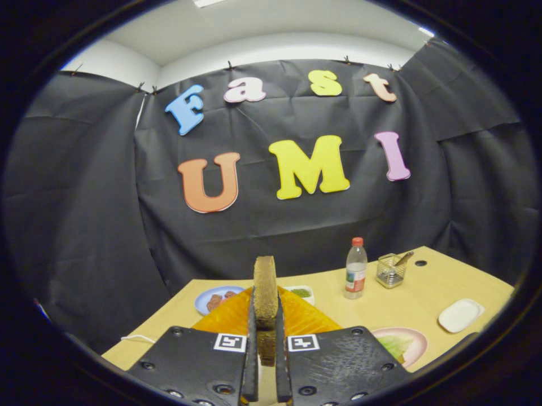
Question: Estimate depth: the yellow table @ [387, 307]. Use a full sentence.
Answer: The camera sees the yellow table @ [387, 307] at a depth of 35.1 centimeters.

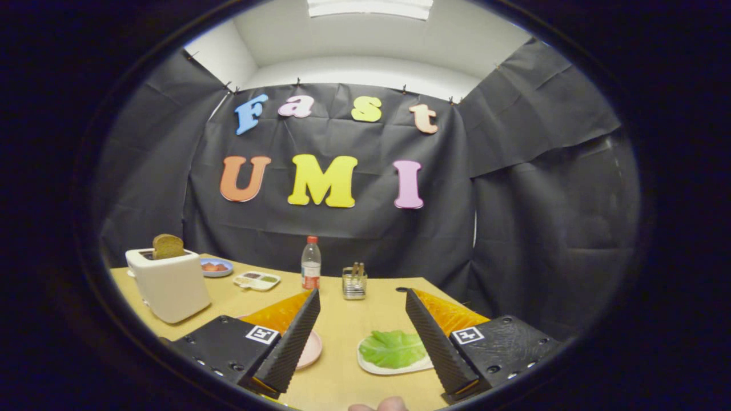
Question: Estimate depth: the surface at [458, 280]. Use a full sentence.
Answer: The camera sees the surface at [458, 280] at a depth of 94.4 centimeters.

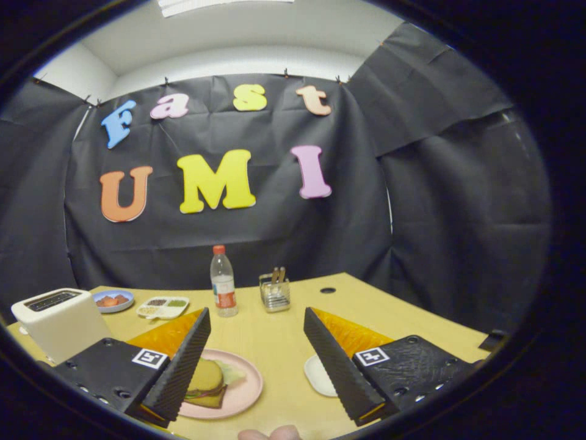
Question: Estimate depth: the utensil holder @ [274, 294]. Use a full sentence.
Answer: The camera sees the utensil holder @ [274, 294] at a depth of 50.6 centimeters.

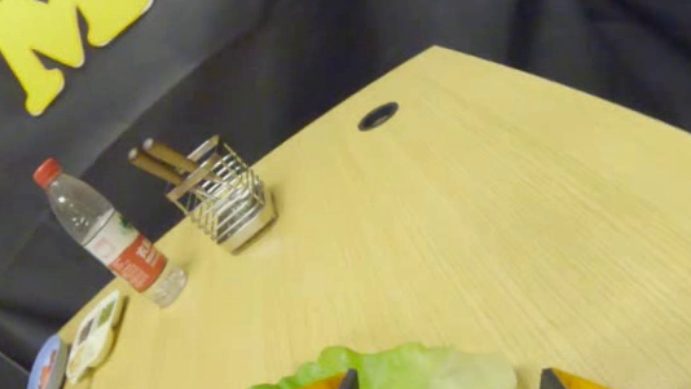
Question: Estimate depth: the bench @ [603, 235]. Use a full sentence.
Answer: The camera sees the bench @ [603, 235] at a depth of 19.6 centimeters.

